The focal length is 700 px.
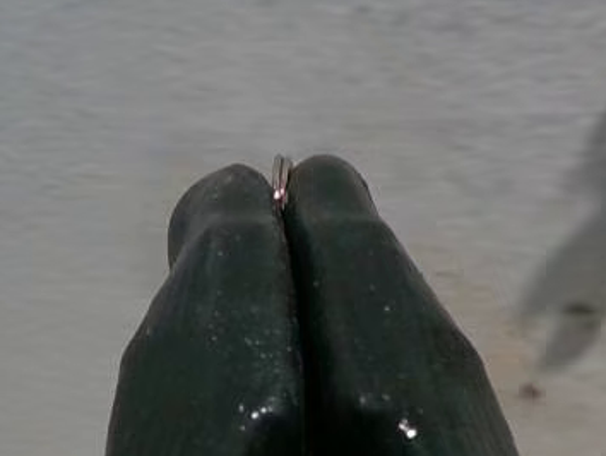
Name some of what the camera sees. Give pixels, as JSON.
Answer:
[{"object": "thin metal ring", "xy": [281, 179]}]

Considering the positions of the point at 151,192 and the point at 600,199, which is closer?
the point at 600,199

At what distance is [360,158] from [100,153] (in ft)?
0.231

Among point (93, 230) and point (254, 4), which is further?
point (93, 230)

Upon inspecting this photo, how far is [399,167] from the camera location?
0.164 meters

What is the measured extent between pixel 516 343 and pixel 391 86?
0.069 metres

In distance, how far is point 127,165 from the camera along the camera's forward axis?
18.1 cm

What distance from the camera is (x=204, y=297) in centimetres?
6.7

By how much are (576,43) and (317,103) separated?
0.181 feet

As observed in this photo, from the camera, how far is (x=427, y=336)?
0.066 metres

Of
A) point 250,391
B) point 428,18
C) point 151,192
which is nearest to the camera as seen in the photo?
point 250,391

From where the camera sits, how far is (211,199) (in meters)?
0.086

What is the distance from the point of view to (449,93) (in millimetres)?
154

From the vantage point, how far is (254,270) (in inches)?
2.78

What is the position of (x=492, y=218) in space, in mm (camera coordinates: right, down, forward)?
(42, -3, 164)

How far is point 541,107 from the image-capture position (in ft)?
0.497

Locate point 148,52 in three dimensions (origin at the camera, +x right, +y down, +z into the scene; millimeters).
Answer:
(-39, -44, 167)
